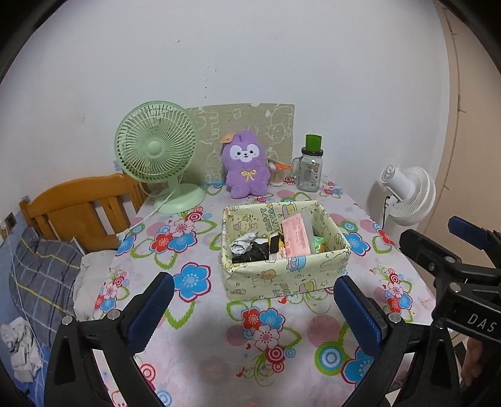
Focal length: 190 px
width of the purple plush in scene ... 128 millimeters
the purple plush at x=244, y=157–the green lid at x=313, y=141 distance ... 219 millimeters
